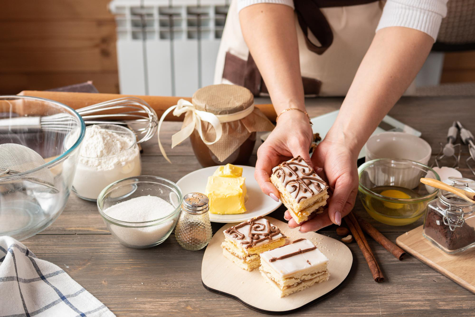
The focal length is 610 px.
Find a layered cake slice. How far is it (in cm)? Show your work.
Location: (294, 266)
Edge pixels: (260, 271), (327, 262)
Span in pixels = sqrt((327 - 260)^2 + (271 - 262)^2) = 68 px
Real span: about 8.6 cm
Distance from the camera = focal length * real span / span in pixels = 610 * 8.6 / 68 = 77.1 cm
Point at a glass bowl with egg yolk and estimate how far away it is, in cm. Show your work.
Location: (395, 190)
Edge pixels: (359, 182), (433, 198)
Span in pixels = sqrt((433 - 359)^2 + (198 - 182)^2) = 76 px
Real span: about 11.3 cm
Distance from the camera = focal length * real span / span in pixels = 610 * 11.3 / 76 = 90.7 cm
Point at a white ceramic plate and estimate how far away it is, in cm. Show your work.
Location: (251, 204)
Edge pixels: (180, 178), (277, 207)
Span in pixels = sqrt((277 - 180)^2 + (207 - 178)^2) = 101 px
Real span: about 15.2 cm
Distance from the camera = focal length * real span / span in pixels = 610 * 15.2 / 101 = 91.8 cm
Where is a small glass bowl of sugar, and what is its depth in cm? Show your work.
Location: (141, 209)
Edge pixels: (100, 213), (180, 206)
Span in pixels = sqrt((180 - 100)^2 + (213 - 206)^2) = 80 px
Real span: about 11.0 cm
Distance from the camera = focal length * real span / span in pixels = 610 * 11.0 / 80 = 83.9 cm
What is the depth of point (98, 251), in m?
0.82
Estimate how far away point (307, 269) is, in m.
0.75
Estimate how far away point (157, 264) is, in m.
0.80
